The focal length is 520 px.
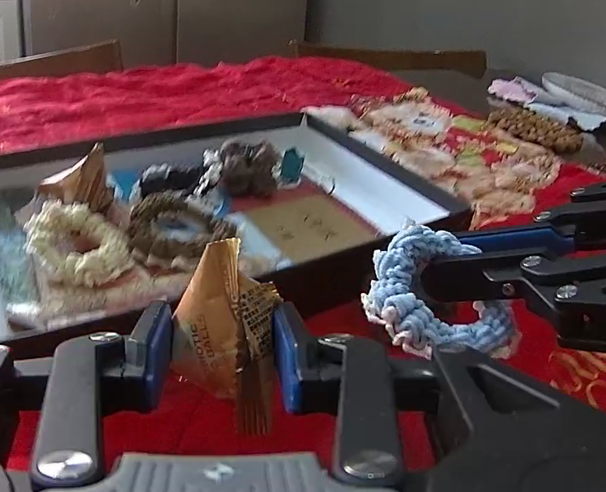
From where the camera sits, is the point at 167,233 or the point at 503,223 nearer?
the point at 167,233

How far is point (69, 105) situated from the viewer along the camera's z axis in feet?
1.78

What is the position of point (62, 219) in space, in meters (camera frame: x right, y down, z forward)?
(-0.153, -0.015, 0.308)

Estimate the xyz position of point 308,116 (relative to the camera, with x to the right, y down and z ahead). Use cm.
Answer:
(0.7, -12.6, 50.1)

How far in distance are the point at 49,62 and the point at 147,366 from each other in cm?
82.6

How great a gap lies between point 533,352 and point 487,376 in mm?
236

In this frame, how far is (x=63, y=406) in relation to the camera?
7.5cm

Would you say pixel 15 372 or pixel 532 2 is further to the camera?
pixel 532 2

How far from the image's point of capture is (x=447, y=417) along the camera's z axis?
0.284 ft

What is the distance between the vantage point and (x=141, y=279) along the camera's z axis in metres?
0.31

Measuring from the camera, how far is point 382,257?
21.2 cm

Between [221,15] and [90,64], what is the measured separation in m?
0.85

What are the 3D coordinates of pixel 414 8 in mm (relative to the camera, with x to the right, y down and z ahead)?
(338, -664, 1366)

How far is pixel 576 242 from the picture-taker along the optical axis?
0.662ft

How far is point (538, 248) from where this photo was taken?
0.615 ft

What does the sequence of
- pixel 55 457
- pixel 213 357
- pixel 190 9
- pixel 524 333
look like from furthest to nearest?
pixel 190 9 > pixel 524 333 > pixel 213 357 > pixel 55 457

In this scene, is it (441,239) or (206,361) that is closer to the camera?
(206,361)

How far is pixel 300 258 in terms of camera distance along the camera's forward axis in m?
0.35

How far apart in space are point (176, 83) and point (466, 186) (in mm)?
395

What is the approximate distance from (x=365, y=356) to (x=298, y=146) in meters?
0.42

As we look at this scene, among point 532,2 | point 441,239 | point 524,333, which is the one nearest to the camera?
point 441,239

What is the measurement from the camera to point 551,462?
6.3 centimetres

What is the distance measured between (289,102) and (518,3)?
2.618ft
